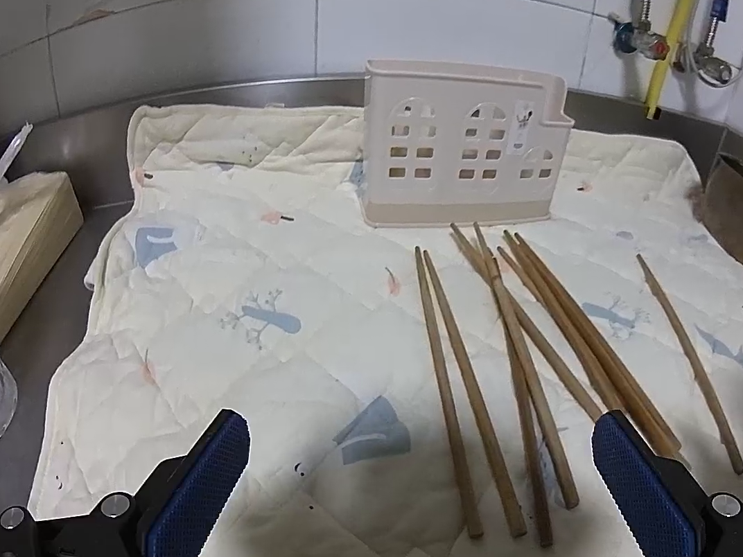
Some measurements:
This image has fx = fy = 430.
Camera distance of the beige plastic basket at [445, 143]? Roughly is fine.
About 13 in
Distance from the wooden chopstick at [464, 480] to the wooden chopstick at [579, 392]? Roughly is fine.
About 4 in
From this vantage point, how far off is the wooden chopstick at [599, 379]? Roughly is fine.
About 10 in
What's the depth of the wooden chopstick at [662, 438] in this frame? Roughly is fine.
About 9 in
